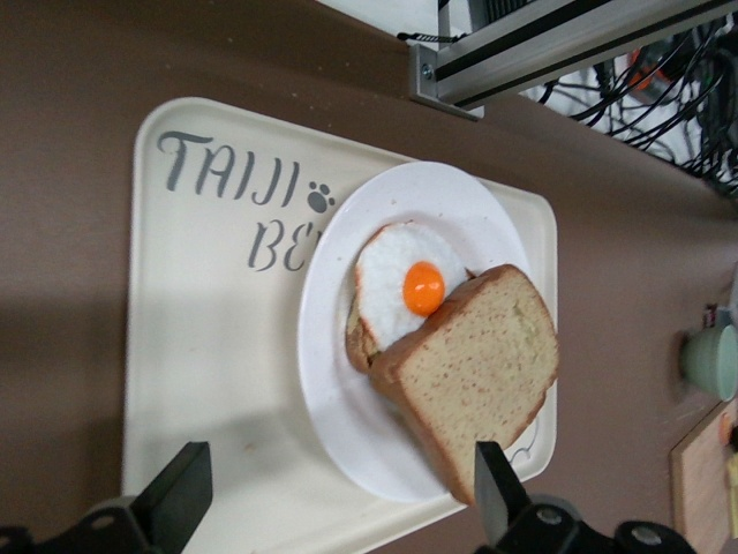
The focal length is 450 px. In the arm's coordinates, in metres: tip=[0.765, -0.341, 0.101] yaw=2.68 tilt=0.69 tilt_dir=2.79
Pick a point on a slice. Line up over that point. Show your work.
Slice: at (467, 380)
Where the gripper would land: (232, 394)
Offset right in the picture ~ 0.136 m
Offset up in the picture ~ -0.006 m (measured parallel to the ground, though from here the point appears above the landing spot)
Picture right, in the arm's axes = (cos(yaw), sin(yaw)) = (cos(2.68), sin(2.68)) = (-0.895, 0.445)
Picture up, in the arm's axes = (-sin(yaw), cos(yaw)) = (-0.445, -0.895)
Move = offset right * picture right + offset up * picture up = 0.136 * (-0.895, 0.445) + (-0.006) * (-0.445, -0.895) = (-0.119, 0.066) m
Target = tip + move = (0.765, -0.341) + (-0.119, 0.066) = (0.646, -0.275) m
Length of the move = sqrt((-0.119)**2 + 0.066**2) = 0.136 m
Lined up already (within 0.02 m)? 0.136 >= 0.02, so no
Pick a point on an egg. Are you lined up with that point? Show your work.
Egg: at (408, 268)
Where the gripper would land: (232, 394)
Offset right in the picture ~ 0.110 m
Offset up in the picture ~ 0.068 m
Picture right, in the arm's axes = (cos(yaw), sin(yaw)) = (cos(2.68), sin(2.68)) = (-0.895, 0.445)
Picture up, in the arm's axes = (-sin(yaw), cos(yaw)) = (-0.445, -0.895)
Move = offset right * picture right + offset up * picture up = 0.110 * (-0.895, 0.445) + 0.068 * (-0.445, -0.895) = (-0.129, -0.012) m
Target = tip + move = (0.765, -0.341) + (-0.129, -0.012) = (0.636, -0.353) m
Length of the move = sqrt((-0.129)**2 + (-0.012)**2) = 0.130 m
Lined up (within 0.02 m)? 0.130 >= 0.02, so no
